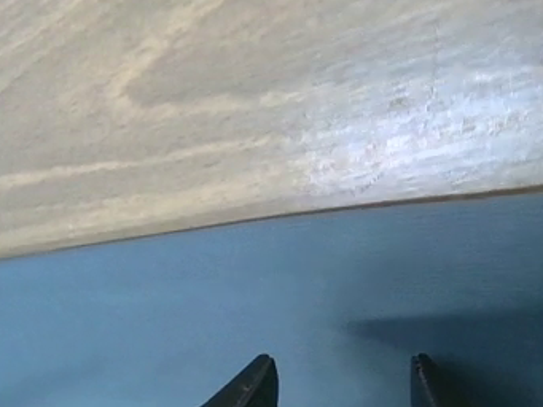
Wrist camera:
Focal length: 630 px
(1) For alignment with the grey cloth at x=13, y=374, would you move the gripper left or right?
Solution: left
